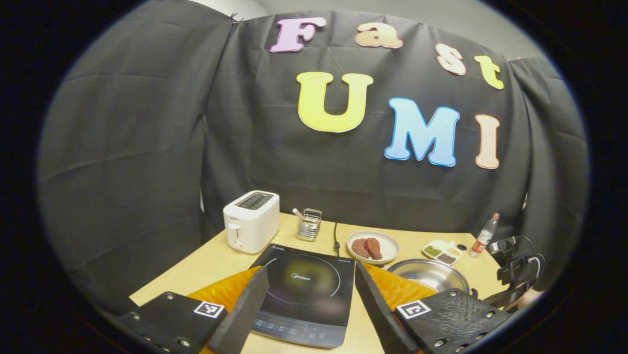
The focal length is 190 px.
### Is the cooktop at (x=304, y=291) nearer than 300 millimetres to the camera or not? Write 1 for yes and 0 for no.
0

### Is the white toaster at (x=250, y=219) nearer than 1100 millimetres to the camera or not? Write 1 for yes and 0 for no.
1

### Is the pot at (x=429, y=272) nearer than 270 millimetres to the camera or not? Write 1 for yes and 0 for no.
0

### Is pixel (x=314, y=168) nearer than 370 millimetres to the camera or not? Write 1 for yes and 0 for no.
0

